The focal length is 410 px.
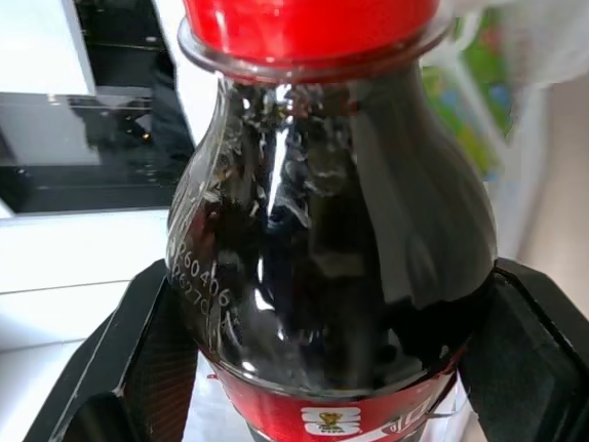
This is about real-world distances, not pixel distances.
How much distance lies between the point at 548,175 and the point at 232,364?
0.13 meters

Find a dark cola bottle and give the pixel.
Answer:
(326, 251)

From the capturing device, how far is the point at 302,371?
2.49 inches

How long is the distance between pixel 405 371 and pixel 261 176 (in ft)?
0.13

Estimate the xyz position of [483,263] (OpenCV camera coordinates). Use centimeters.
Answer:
(3.3, 0.7, 7.1)

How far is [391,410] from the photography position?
72mm

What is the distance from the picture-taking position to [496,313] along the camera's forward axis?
74 mm

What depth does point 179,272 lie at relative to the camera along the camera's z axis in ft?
0.23

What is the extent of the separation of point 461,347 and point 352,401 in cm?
2.2

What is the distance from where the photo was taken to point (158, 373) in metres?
0.07

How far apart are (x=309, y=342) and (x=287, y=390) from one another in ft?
0.03

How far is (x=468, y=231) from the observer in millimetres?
68

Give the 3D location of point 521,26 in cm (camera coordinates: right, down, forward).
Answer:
(7.9, -6.8, 14.3)

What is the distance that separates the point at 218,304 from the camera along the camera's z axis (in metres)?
0.07

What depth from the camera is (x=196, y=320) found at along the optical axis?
0.07 meters
